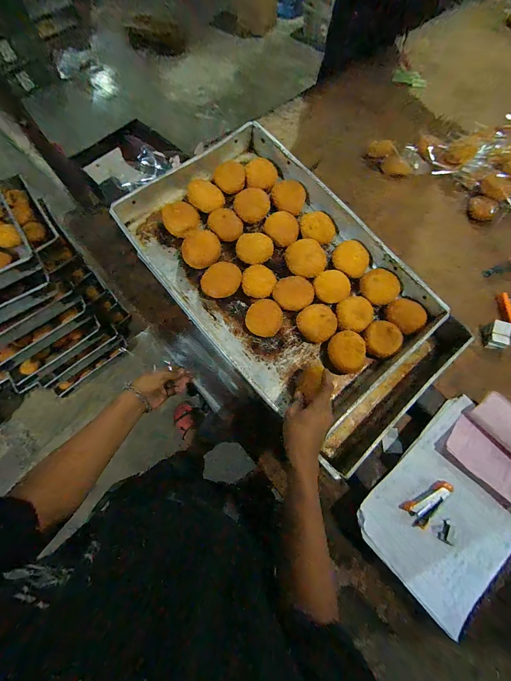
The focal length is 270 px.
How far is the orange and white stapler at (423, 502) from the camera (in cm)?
49.0
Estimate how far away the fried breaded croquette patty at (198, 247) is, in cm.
59.1
